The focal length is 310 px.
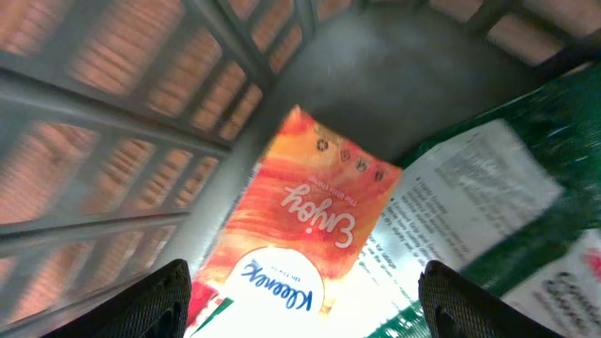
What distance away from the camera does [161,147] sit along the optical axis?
0.095 meters

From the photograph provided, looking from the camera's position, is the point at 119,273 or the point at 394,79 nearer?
the point at 119,273

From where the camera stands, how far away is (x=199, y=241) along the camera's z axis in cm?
14.9

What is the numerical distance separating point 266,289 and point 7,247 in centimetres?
7.7

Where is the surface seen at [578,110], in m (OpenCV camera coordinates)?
(0.116, -0.025, 0.126)

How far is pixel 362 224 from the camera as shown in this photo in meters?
0.121

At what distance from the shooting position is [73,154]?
0.068 metres

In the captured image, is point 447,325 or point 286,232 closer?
point 447,325

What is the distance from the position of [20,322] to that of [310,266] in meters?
0.089

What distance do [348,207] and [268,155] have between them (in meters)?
0.037

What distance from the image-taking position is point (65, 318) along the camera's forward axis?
104 mm

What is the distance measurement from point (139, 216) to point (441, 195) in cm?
12.4

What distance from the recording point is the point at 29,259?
7.5 centimetres

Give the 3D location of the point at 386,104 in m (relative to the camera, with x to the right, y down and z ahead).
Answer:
(0.040, -0.031, 0.146)

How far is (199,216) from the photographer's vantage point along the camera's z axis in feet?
0.478

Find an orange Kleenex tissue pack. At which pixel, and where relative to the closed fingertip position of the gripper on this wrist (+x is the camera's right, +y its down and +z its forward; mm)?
(315,225), offset (6, -12, 22)

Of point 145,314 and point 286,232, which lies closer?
point 145,314

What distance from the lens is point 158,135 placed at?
0.089 meters
